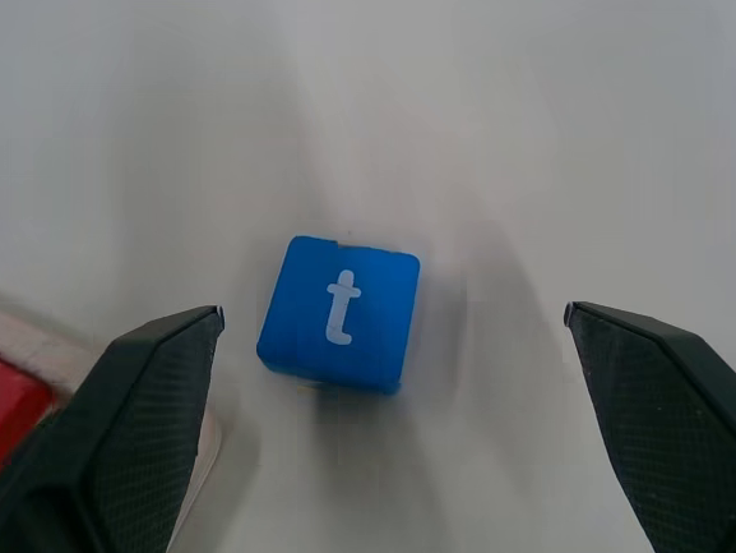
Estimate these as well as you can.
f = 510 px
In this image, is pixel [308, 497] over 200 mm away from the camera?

No

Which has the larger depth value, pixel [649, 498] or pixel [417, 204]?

Pixel [417, 204]

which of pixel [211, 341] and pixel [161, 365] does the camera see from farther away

Pixel [211, 341]

